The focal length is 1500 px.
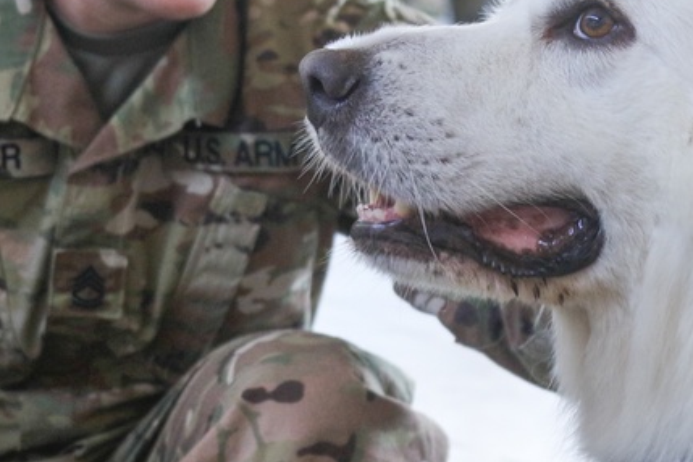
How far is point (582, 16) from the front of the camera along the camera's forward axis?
159cm

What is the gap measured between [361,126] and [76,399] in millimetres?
647

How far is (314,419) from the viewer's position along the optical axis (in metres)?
1.78

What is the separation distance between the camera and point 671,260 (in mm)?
1514

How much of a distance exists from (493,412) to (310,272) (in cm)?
147

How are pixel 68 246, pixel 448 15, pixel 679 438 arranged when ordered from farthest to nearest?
pixel 448 15, pixel 68 246, pixel 679 438

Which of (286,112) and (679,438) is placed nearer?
(679,438)

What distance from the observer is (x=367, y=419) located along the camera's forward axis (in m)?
1.81

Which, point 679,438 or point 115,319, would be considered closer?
point 679,438

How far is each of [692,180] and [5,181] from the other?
95 cm

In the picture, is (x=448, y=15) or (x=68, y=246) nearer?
(x=68, y=246)

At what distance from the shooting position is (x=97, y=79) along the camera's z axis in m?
2.06

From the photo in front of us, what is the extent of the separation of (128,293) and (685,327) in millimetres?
803

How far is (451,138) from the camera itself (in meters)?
1.60

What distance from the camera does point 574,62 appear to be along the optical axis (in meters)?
1.58

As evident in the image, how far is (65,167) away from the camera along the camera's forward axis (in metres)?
2.00

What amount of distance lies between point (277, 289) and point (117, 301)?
0.24 m

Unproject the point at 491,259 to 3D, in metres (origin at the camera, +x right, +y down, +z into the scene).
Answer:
(0.16, 0.03, 1.61)

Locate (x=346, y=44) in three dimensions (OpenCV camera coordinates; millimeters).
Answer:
(0, -209, 1670)

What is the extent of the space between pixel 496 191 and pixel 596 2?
0.75 feet

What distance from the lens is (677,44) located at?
1.51m

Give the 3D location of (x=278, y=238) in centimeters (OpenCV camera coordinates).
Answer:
(-9, 1, 210)

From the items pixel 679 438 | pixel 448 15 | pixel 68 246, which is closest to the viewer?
pixel 679 438
